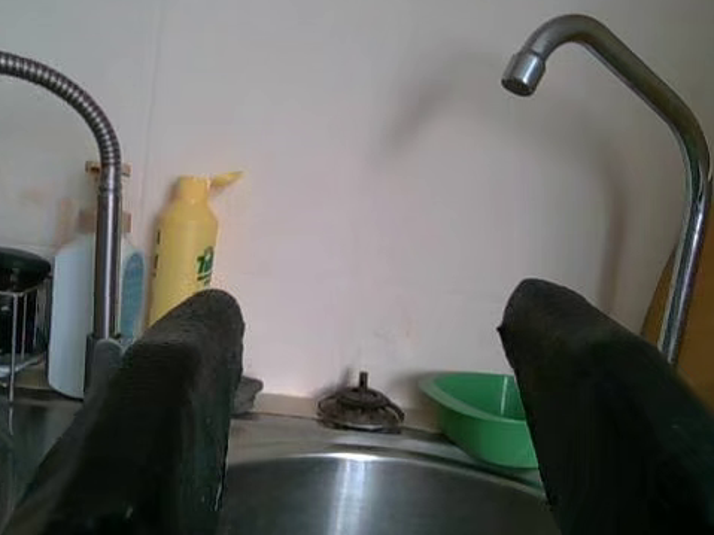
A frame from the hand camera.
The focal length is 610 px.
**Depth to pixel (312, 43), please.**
around 54.2 centimetres

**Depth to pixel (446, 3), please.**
around 55.4 centimetres

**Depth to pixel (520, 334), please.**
around 9.6 centimetres

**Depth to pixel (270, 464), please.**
around 43.7 centimetres

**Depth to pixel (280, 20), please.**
around 53.7 centimetres

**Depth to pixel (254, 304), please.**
around 55.9 centimetres

